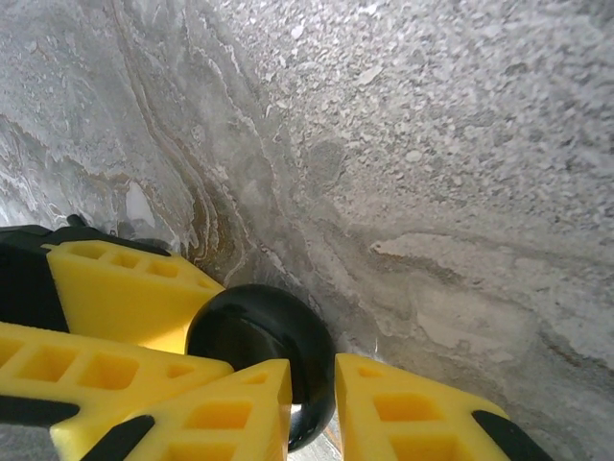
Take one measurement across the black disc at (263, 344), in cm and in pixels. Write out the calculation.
Real size: about 4.5 cm
Edges: (214, 298), (333, 411)
Size in pixels = sqrt((333 - 214)^2 + (411 - 298)^2) = 164 px
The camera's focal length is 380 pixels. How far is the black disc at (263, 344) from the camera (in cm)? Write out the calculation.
Distance = focal length * real size / size in pixels = 380 * 4.5 / 164 = 10.4 cm
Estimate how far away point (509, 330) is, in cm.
7.7
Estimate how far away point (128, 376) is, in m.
0.083
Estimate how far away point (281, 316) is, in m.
0.097
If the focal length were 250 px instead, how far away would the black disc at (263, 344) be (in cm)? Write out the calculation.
Distance = focal length * real size / size in pixels = 250 * 4.5 / 164 = 6.9 cm
